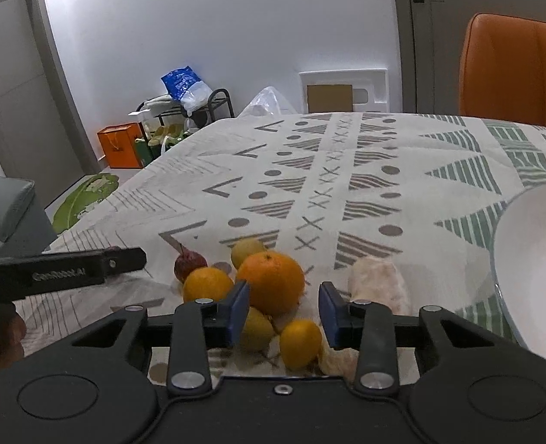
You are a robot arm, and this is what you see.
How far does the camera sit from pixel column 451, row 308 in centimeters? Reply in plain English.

About 17.2cm.

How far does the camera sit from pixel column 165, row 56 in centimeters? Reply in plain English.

About 180.6cm.

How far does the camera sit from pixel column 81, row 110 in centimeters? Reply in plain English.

About 224.5cm.

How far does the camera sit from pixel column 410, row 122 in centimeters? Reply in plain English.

About 38.9cm.

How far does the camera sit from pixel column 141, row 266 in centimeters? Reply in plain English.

About 22.2cm.

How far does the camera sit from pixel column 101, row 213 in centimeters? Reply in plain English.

About 35.6cm.

